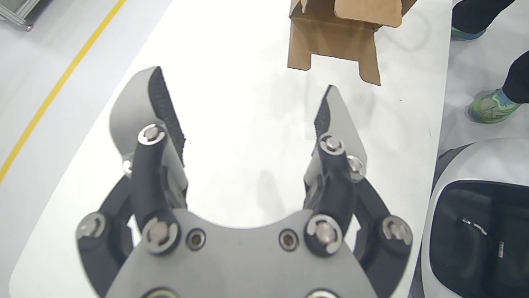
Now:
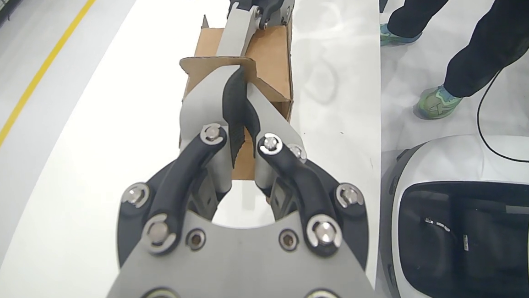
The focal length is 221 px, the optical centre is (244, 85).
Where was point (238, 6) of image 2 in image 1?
moved
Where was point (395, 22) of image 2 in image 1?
[457, 14]
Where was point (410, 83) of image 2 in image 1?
[466, 81]
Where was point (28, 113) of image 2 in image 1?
[82, 70]
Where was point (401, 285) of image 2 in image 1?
[426, 280]
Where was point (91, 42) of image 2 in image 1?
[142, 11]
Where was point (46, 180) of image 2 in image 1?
[106, 115]
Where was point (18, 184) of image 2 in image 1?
[68, 131]
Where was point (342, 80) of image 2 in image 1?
[406, 49]
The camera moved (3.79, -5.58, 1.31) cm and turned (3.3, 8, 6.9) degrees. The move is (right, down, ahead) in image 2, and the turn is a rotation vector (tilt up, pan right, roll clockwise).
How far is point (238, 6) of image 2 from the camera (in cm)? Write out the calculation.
In image 1: it moved, so can't triangulate
Estimated depth ≈ 17.5 cm
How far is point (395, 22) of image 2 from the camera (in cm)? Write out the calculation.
In image 1: (457, 14)
Lens distortion: too large to triangulate
Estimated depth ≈ 100.6 cm
